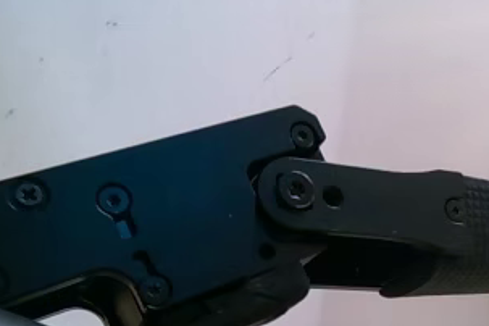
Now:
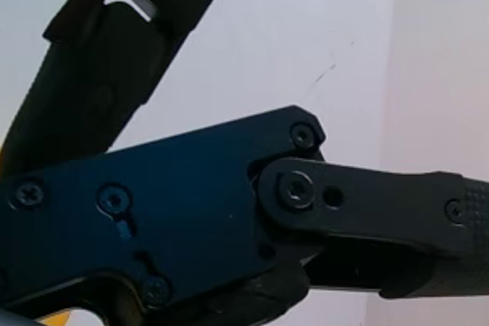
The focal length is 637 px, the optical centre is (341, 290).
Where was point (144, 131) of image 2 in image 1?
[77, 124]
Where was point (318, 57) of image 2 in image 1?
[275, 49]
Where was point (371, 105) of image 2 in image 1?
[332, 100]
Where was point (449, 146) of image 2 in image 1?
[410, 143]
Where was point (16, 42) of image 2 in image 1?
out of view
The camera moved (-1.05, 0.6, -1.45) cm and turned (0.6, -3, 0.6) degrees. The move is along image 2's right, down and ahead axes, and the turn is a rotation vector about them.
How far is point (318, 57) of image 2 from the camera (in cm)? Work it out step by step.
Match in image 1: (275, 49)
Lens distortion: small
Without the rotation = (275, 49) rotated by (-0.6, 3, -0.6) degrees = (306, 58)
Parallax in x = 306 - 318 = -12 px
Pixels from centre = 306 - 341 = -35 px
Depth = (focal length × move right - pixels from centre × move ahead) / parallax = (637 × (-1.05) - (-35) × (-1.45)) / (-12) = (-668.85 - 50.75) / (-12) = -719.6 / (-12) = 60.0 cm
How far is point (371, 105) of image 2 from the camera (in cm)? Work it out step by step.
Match in image 1: (332, 100)
Lens distortion: small
Without the rotation = (332, 100) rotated by (-0.6, 3, -0.6) degrees = (363, 107)
Parallax in x = 363 - 371 = -8 px, too small to triangulate
Estimated depth ≈ 79.3 cm
